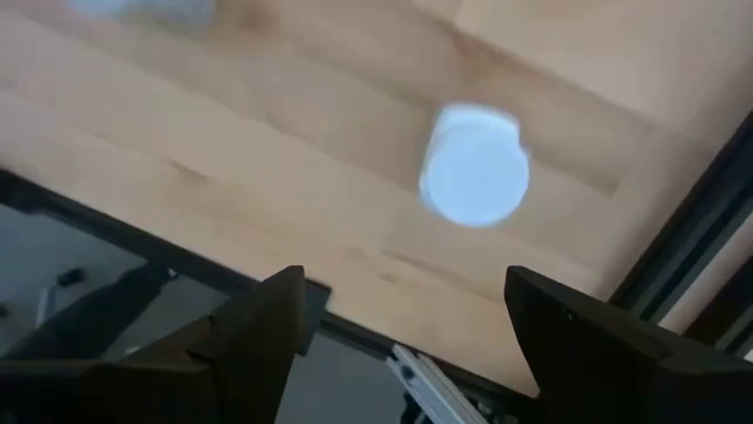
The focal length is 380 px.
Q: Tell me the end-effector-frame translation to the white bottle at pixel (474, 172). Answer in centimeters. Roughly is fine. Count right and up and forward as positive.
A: [3, 2, 4]
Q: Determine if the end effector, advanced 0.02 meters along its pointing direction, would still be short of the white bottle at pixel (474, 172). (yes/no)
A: yes
